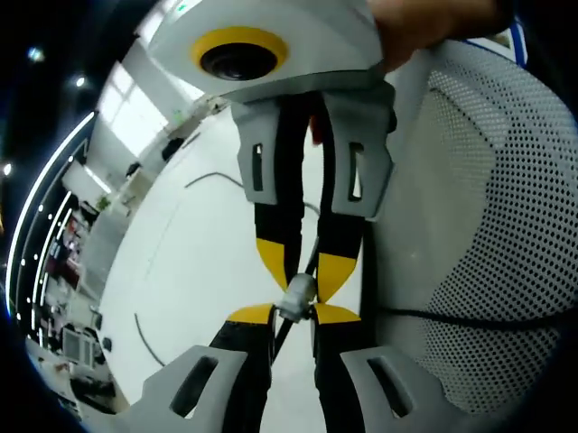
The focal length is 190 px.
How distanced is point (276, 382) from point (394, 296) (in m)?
0.179

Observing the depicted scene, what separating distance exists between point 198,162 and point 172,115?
94.14 inches

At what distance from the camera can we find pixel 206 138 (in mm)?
895

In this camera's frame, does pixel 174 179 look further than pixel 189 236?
Yes

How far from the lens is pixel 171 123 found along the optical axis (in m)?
2.225

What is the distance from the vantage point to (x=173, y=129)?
216.8 cm

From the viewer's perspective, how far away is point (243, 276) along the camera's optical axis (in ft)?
0.957

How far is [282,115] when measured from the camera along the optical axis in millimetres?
85

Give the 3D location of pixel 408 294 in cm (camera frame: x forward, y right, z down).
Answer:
(17.7, 13.3, 8.6)

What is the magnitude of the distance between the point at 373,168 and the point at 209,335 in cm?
32.1

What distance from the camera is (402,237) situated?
0.219 meters

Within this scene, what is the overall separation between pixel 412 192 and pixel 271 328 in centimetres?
26.6

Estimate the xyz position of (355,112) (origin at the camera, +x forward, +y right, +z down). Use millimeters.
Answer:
(68, 26, -45)

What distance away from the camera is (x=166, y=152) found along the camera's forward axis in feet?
4.099

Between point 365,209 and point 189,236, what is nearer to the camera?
point 365,209

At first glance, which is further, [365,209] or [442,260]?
[442,260]

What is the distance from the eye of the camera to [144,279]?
0.424m

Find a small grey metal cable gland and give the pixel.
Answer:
[296, 294]
